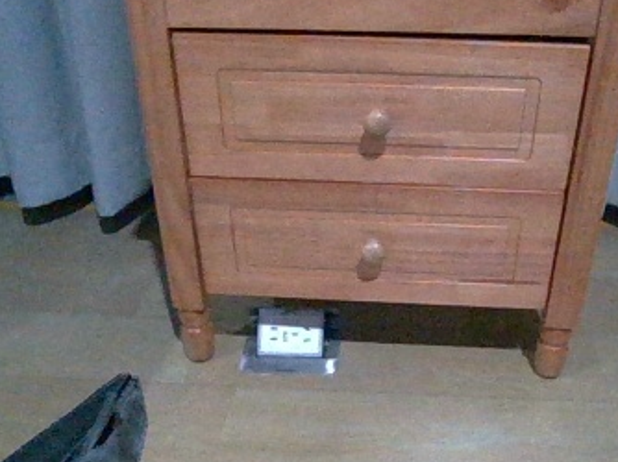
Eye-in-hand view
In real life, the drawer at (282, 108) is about 35.0 cm long.
